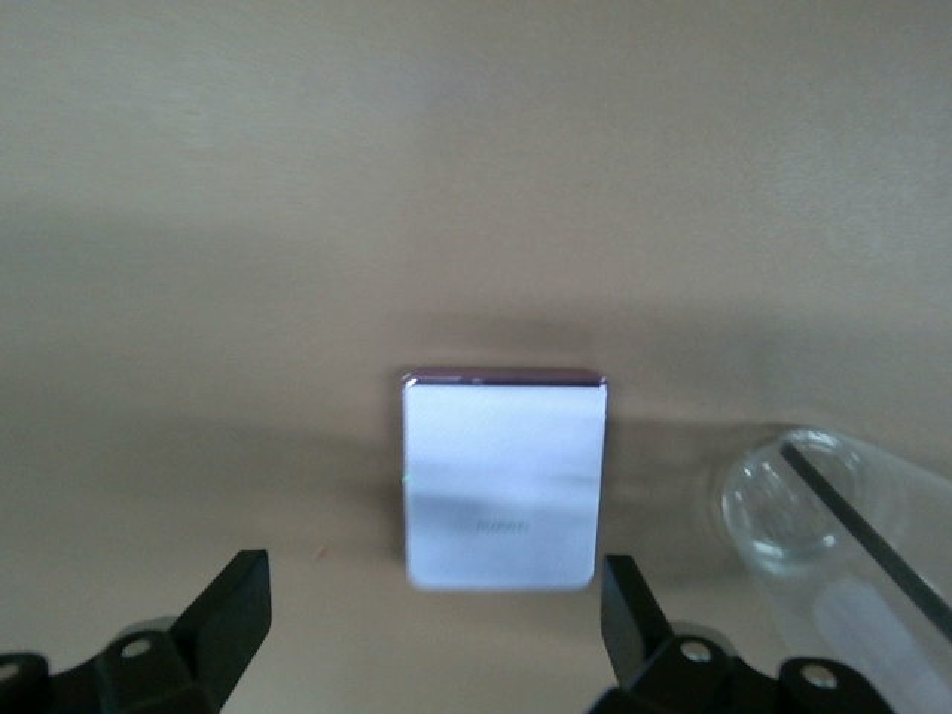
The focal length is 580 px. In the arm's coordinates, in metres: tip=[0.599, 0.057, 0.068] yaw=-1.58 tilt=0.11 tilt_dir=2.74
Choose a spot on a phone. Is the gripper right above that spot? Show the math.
Phone: pixel (502, 479)
Where the gripper would land: (455, 485)
Error right in the image ≈ 0.018 m
Error up in the image ≈ 0.002 m
Image right, in the arm's axes = (cos(yaw), sin(yaw)) = (cos(-1.58), sin(-1.58)) = (-0.009, -1.000)
Image up, in the arm's axes = (-sin(yaw), cos(yaw)) = (1.000, -0.009)
Move = error right * image right + error up * image up = 0.018 * (-0.009, -1.000) + 0.002 * (1.000, -0.009) = (0.002, -0.018) m
New position = tip + move = (0.599, 0.057) + (0.002, -0.018) = (0.601, 0.039) m
Length of the move = sqrt(0.002^2 + (-0.018)^2) = 0.018 m
Lined up (within 0.02 m)? 0.018 < 0.02, so yes
